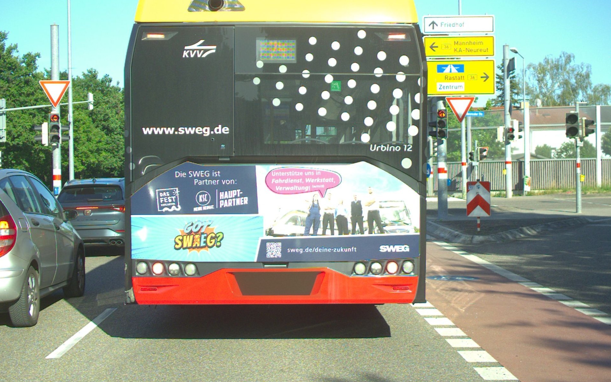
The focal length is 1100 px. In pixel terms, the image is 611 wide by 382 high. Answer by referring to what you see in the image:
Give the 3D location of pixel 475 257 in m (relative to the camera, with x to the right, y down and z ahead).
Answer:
(2.95, 1.15, 19.07)

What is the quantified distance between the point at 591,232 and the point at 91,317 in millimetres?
16692

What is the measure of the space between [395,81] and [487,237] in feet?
47.3

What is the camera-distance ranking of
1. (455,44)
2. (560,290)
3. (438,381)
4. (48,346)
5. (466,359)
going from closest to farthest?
(438,381) < (466,359) < (48,346) < (560,290) < (455,44)

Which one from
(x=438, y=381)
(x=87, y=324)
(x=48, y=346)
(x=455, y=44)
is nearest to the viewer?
(x=438, y=381)

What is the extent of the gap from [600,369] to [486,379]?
1040 mm

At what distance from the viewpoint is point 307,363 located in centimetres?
879

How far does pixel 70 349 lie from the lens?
30.9ft

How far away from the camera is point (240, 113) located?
29.6 feet

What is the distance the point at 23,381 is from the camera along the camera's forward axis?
8012 mm

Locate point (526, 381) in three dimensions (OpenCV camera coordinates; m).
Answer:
(1.62, 1.39, 8.08)

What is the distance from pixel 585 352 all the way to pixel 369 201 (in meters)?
2.25

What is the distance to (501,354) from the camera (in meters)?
9.20

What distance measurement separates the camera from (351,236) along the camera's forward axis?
29.8 ft

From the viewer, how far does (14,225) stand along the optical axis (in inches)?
436

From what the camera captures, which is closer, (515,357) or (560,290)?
(515,357)

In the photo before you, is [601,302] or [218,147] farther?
[601,302]

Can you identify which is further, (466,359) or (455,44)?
(455,44)

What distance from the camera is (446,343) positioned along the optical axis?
9693 mm

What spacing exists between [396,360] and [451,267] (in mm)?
8484

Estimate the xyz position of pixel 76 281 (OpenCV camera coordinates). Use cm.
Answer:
(-273, 107, 1304)

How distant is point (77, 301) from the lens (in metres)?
13.1

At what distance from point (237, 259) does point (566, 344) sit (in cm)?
307
